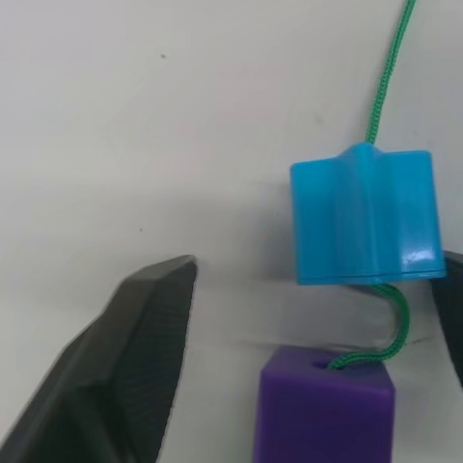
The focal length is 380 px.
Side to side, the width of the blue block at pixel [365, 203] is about 2.9 centimeters.
